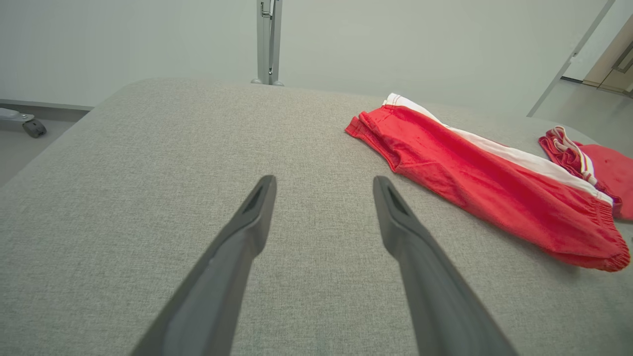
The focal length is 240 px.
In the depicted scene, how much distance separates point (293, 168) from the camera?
26.7cm

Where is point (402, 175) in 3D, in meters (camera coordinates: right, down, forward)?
(0.099, 0.007, 0.280)

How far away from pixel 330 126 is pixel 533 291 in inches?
11.07

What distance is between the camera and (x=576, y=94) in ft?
7.596

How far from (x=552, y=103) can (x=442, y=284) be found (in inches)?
114.00

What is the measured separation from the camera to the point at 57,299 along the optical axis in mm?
160

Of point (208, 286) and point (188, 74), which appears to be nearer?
point (208, 286)

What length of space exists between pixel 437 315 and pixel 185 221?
21.0 centimetres

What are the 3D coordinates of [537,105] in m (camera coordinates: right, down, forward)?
(0.791, -0.231, 0.839)

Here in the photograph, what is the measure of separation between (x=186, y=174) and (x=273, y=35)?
22.26 inches

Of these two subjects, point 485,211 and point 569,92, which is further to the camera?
point 569,92

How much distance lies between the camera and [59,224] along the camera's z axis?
0.640 feet

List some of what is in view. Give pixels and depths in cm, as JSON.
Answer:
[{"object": "grey post", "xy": [270, 42], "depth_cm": 67.1}, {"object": "garment", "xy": [485, 188], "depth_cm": 26.7}]

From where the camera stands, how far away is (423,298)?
61 millimetres

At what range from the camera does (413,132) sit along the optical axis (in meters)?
0.330

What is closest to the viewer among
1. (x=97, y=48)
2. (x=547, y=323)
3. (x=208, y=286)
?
(x=208, y=286)

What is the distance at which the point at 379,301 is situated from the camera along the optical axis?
7.47 inches

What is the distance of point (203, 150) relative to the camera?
0.892 ft
